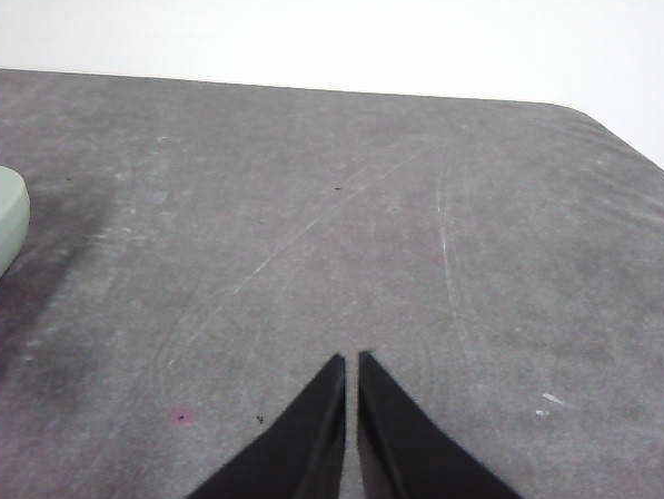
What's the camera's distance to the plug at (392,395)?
plug not found
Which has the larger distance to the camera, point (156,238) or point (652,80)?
point (652,80)
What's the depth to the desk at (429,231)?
40.5 cm
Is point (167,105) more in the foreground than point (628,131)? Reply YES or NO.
YES
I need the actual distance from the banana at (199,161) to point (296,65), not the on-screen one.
not in frame
